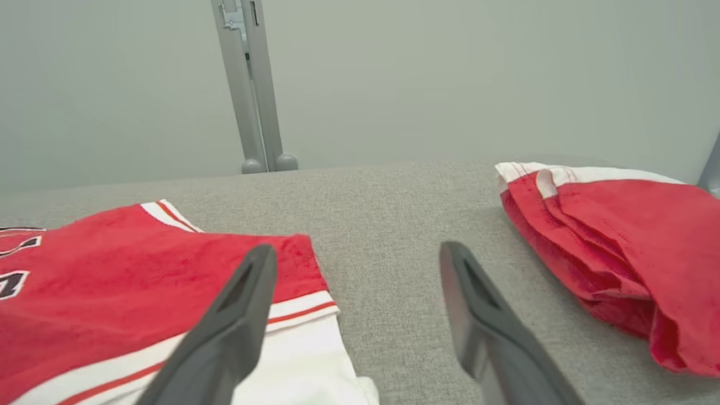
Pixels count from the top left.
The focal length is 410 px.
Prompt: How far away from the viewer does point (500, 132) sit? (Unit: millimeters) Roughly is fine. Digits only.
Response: 735

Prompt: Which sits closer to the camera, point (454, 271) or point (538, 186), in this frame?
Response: point (454, 271)

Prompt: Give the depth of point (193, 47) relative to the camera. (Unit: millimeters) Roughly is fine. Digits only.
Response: 594

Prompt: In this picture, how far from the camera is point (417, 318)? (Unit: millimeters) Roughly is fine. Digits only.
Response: 238

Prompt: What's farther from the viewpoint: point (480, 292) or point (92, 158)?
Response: point (92, 158)

